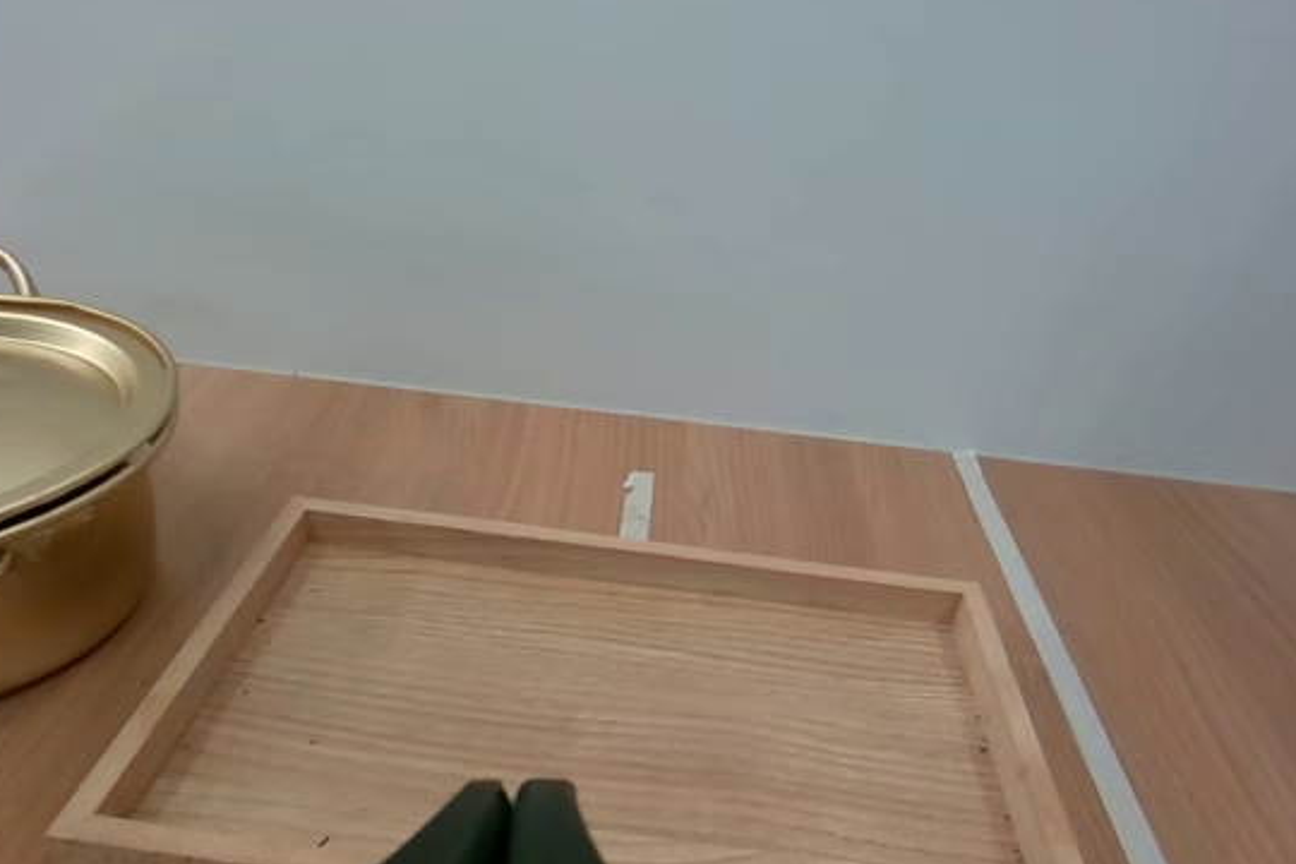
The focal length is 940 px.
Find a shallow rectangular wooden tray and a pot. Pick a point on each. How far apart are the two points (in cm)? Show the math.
Shallow rectangular wooden tray: pixel (795, 742), depth ~ 29.5 cm
Pot: pixel (10, 416), depth ~ 28.8 cm
Gap in the image plane ~ 26.5 cm
Depth gap = 29.5 - 28.8 = 0.7 cm
Straight-line distance = sqrt(gap in the image plane**2 + depth gap**2) = sqrt(26.5**2 + 0.7**2) = 26.5 cm
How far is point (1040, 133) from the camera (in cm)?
39.3
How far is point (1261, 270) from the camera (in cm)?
41.8
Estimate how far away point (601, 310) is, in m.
0.456
